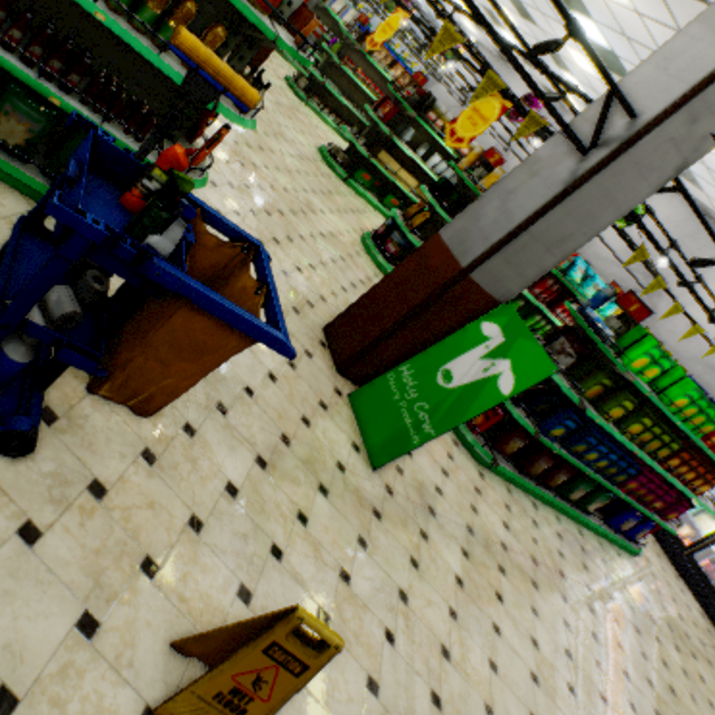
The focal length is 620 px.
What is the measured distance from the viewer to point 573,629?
6.86 m

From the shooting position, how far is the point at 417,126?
12524 millimetres

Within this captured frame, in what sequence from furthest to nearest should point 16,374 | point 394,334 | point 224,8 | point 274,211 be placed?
1. point 274,211
2. point 394,334
3. point 224,8
4. point 16,374

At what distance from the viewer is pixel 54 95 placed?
340cm

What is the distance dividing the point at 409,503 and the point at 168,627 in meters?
3.03

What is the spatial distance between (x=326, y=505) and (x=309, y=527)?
1.12ft

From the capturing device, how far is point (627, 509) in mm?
10000

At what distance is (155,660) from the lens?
9.05ft

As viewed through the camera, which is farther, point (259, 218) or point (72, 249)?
point (259, 218)

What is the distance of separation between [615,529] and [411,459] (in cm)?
499

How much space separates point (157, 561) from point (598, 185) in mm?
4414

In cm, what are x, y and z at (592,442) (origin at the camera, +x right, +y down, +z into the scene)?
(273, 93, 811)

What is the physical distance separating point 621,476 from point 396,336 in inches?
178

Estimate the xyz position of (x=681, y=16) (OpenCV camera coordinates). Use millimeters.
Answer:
(3841, -4138, 7545)

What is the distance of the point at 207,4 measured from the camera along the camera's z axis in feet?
12.5

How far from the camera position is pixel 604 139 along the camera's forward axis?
521cm

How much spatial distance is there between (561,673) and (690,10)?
7.07 metres

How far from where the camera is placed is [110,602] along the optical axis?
8.93 feet

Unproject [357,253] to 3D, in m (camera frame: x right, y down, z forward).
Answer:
(-0.04, -1.67, 9.61)

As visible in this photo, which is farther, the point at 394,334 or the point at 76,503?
the point at 394,334

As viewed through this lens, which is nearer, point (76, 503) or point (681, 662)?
point (76, 503)

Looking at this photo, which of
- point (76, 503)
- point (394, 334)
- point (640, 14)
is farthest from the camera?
point (640, 14)

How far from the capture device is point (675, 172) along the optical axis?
540 cm
